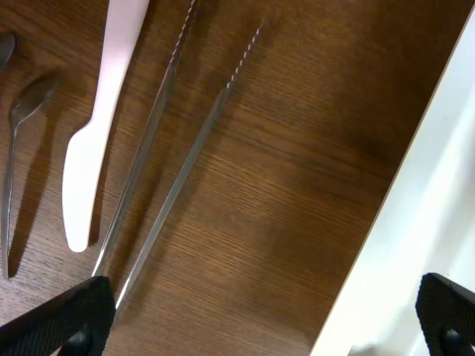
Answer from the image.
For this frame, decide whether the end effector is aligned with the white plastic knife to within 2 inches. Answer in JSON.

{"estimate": false}

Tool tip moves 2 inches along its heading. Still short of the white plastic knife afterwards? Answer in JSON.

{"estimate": true}

